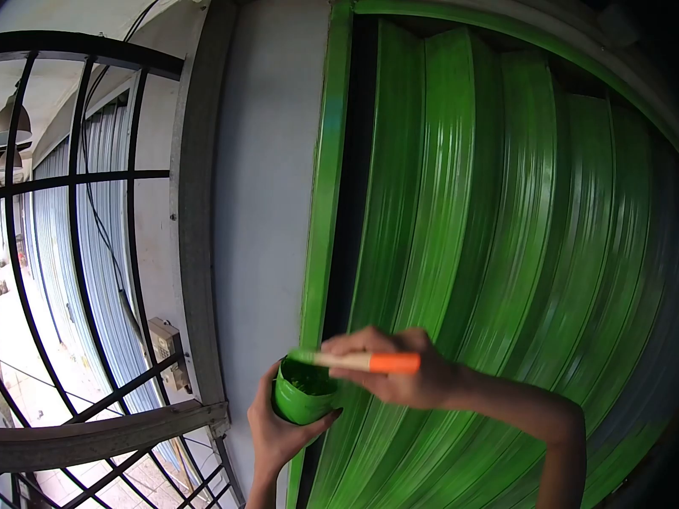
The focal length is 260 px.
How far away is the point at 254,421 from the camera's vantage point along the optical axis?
245mm

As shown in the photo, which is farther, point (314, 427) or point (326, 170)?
point (326, 170)

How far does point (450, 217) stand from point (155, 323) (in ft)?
2.52

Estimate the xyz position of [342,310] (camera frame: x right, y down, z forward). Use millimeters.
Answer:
(7, 103, 476)

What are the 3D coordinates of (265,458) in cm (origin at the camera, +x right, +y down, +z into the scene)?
(-7.8, 23.4, 22.2)

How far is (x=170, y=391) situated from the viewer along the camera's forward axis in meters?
0.59

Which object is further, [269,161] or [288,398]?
[269,161]

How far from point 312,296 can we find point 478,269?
0.31 m

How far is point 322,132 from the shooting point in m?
0.37

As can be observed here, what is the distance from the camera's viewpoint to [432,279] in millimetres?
441

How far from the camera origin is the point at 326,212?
39.8 centimetres

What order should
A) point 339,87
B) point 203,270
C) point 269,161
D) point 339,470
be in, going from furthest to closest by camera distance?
point 339,470
point 203,270
point 269,161
point 339,87

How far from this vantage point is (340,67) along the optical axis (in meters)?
0.34

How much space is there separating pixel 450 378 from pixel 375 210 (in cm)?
29.2

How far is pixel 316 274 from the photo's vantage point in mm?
425

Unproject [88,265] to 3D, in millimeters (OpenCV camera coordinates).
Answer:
(-1273, 42, 868)

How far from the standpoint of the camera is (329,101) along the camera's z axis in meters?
0.35

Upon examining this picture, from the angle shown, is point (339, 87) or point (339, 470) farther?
point (339, 470)

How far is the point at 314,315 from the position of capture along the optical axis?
437mm

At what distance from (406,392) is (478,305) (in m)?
0.35

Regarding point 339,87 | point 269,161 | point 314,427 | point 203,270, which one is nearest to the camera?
point 314,427

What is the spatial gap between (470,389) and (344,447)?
2.035 feet

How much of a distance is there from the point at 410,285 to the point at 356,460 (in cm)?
59.9
